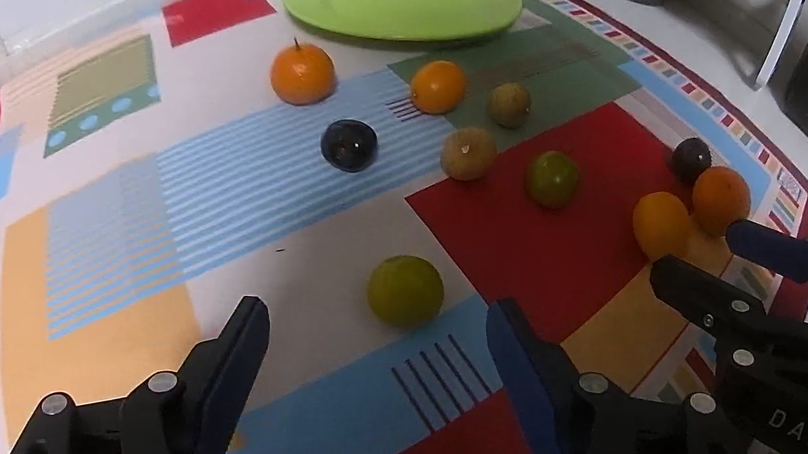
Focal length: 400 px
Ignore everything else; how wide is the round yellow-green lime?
2.9 cm

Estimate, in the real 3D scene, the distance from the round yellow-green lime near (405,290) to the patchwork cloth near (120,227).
15.5 cm

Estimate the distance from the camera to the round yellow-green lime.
14.2 cm

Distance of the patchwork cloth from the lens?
18.5 cm

